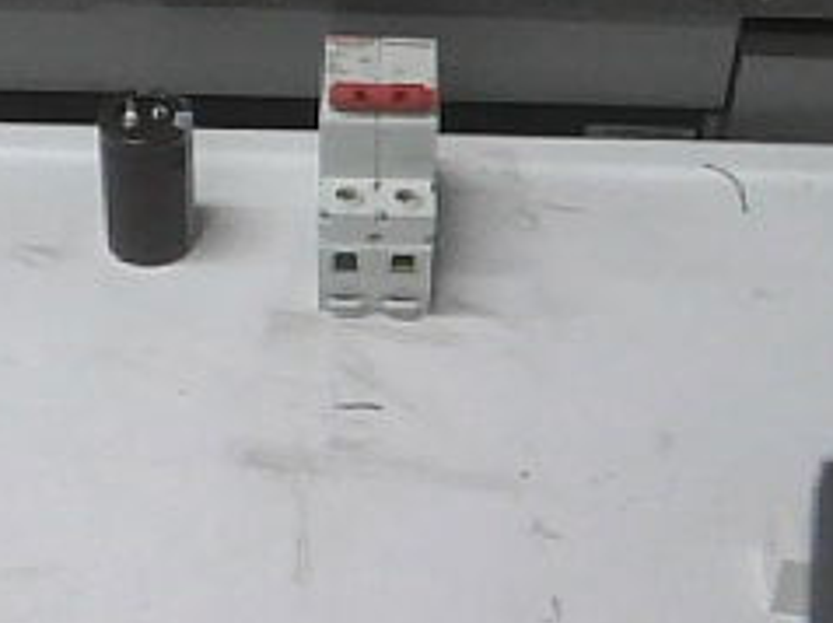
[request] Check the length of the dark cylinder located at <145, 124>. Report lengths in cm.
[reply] approx. 5.7 cm
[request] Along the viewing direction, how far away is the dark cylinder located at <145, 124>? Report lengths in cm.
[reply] approx. 53.3 cm
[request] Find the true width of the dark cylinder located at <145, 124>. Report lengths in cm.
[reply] approx. 2.7 cm
